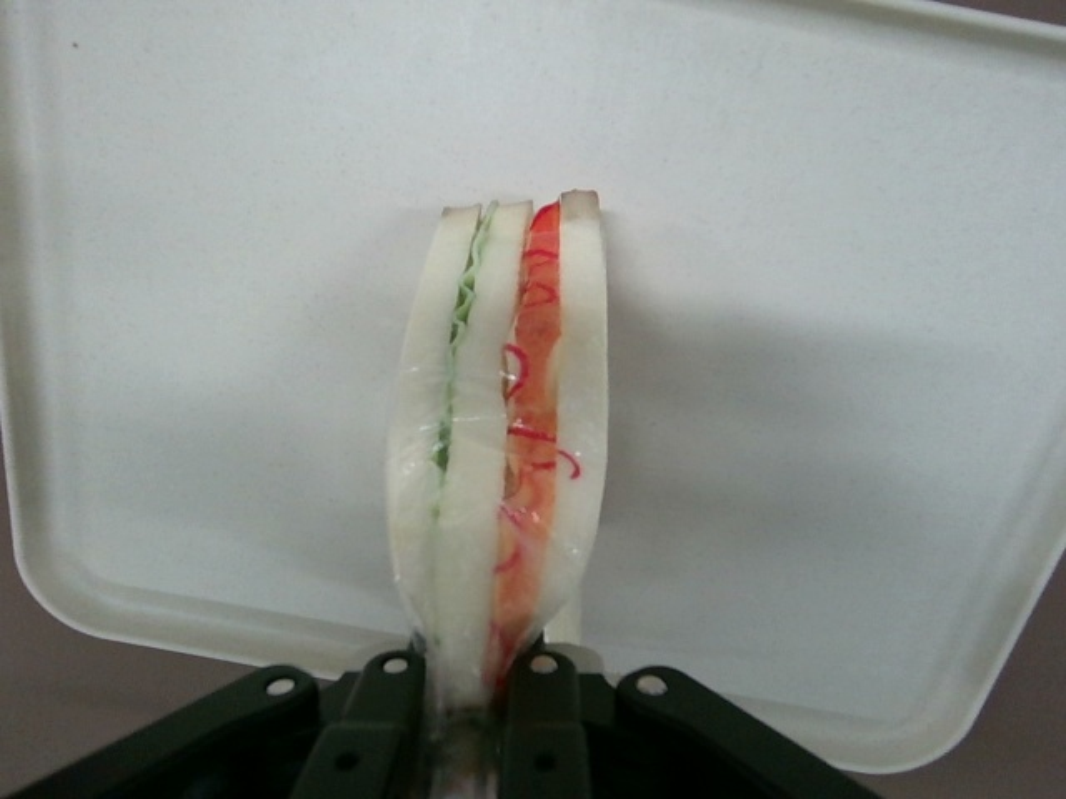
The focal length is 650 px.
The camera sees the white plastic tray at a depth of 23.3 cm.
